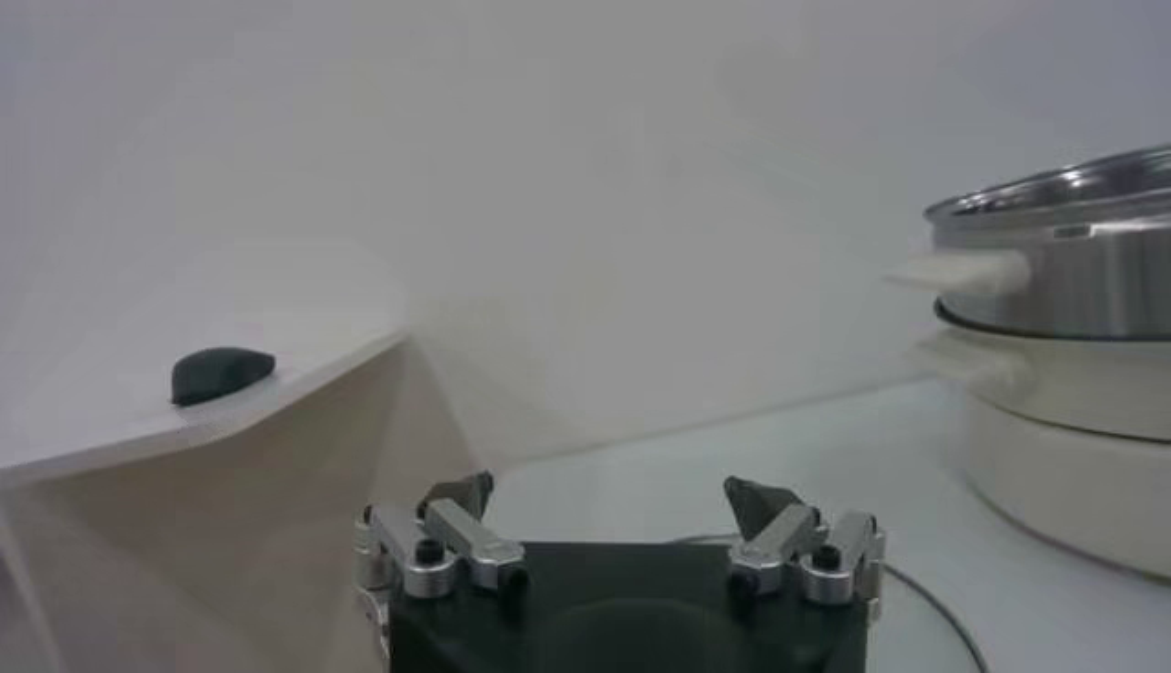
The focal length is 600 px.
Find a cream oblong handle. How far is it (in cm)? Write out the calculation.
Location: (974, 271)
Edges: (888, 273), (1029, 273)
Size in pixels = 1029 - 888 = 141 px
Actual size ≈ 8.4 cm
Depth = focal length × actual size / size in pixels = 600 × 8.4 / 141 = 35.7 cm
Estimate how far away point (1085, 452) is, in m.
0.347
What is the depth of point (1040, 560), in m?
0.377
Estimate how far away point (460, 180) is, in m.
0.660
